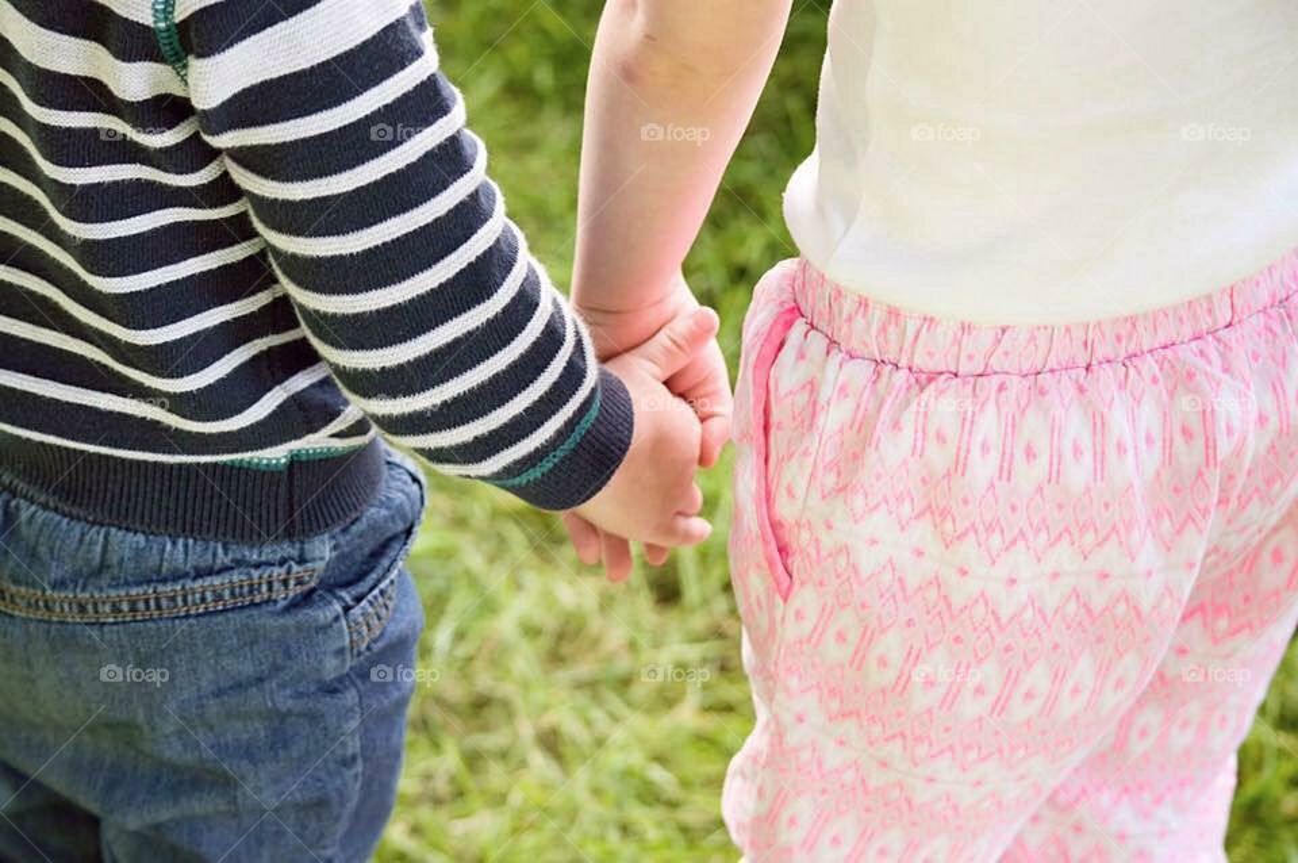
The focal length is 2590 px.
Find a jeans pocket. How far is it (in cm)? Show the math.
Pixel: (376, 556)
Edges: (349, 659), (406, 459)
Span in pixels = √((406 − 349)² + (659 − 459)²) = 208 px
True span ≈ 9.3 cm
Depth = focal length × true span / span in pixels = 2590 × 9.3 / 208 = 115.8 cm
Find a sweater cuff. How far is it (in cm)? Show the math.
Pixel: (580, 452)
Edges: (533, 505), (630, 394)
Span in pixels = √((630 − 533)² + (505 − 394)²) = 147 px
True span ≈ 6.2 cm
Depth = focal length × true span / span in pixels = 2590 × 6.2 / 147 = 109.2 cm
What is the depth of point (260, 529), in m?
1.11
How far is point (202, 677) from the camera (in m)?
1.11
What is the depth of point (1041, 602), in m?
1.06
